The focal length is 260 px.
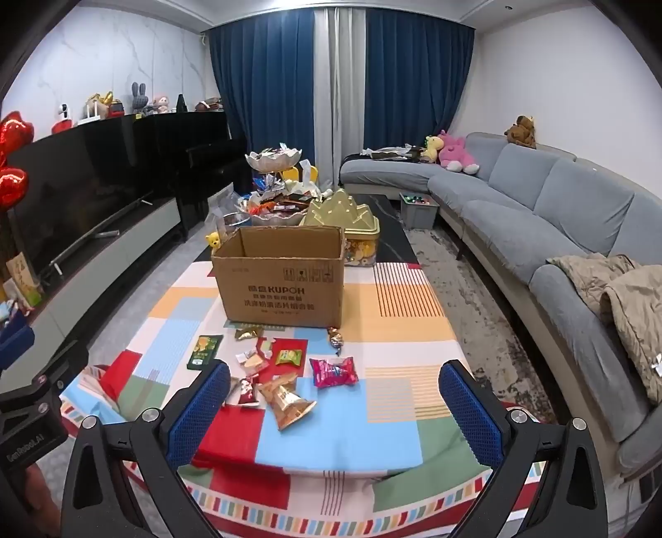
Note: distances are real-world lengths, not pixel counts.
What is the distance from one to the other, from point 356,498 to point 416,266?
55.9 centimetres

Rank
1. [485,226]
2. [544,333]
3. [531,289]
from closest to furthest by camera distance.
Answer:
[544,333], [531,289], [485,226]

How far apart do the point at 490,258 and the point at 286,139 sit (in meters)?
2.339

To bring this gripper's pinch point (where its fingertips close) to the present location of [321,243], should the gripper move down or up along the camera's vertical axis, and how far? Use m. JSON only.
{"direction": "up", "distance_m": 0.123}

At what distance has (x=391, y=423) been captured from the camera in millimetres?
318

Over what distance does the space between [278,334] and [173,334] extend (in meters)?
0.233

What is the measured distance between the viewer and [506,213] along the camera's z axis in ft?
3.441

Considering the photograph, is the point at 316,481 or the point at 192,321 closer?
the point at 316,481

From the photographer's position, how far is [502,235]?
0.902m

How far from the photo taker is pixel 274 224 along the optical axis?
0.688 metres

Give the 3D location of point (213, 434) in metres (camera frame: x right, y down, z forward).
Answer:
(-0.175, 0.215, 0.293)

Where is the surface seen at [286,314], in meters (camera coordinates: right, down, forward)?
(-0.088, 0.054, 0.461)

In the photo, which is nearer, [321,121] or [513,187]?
[513,187]

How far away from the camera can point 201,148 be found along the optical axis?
5.150 feet

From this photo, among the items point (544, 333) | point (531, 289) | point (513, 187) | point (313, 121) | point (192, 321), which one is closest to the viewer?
point (192, 321)

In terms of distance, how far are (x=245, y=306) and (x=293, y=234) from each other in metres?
0.180

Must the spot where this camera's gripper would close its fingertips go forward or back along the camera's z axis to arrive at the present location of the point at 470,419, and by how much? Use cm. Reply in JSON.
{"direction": "back", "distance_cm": 5.6}

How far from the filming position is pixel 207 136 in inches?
80.83

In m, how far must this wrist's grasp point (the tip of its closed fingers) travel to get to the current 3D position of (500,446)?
0.091

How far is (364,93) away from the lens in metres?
2.134

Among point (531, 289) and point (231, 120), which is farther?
point (231, 120)

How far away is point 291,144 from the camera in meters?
2.435

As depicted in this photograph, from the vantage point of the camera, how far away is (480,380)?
30.34 inches

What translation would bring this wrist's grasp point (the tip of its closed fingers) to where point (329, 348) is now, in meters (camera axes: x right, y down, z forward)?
(-0.010, 0.074, 0.309)

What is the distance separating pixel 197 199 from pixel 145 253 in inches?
31.44

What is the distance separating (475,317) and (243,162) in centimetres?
243.2

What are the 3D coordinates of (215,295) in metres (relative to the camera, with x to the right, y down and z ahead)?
(-0.285, 0.024, 0.566)
